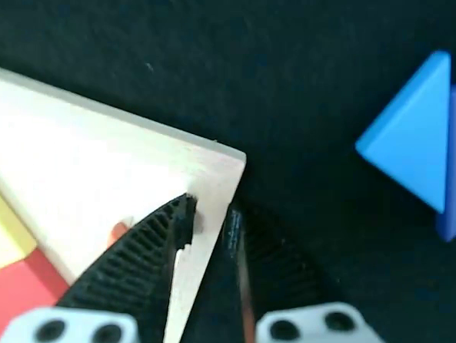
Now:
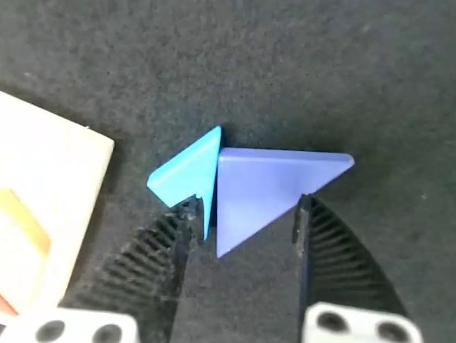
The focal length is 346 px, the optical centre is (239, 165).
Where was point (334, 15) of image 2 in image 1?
out of view
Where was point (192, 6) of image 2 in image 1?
out of view
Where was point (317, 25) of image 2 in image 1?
out of view
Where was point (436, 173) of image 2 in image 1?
out of view
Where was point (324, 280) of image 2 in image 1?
on the gripper
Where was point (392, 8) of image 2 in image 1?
out of view
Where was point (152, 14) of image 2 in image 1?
out of view
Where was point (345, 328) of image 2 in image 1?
on the gripper
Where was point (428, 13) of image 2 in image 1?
out of view
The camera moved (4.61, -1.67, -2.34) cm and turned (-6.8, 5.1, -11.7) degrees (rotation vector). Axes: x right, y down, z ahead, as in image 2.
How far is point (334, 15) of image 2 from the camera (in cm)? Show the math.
Match in image 1: out of view, so can't triangulate
Depth by eye ≈ 10.9 cm
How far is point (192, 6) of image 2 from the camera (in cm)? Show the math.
Match in image 1: out of view, so can't triangulate
Depth by eye ≈ 11.0 cm
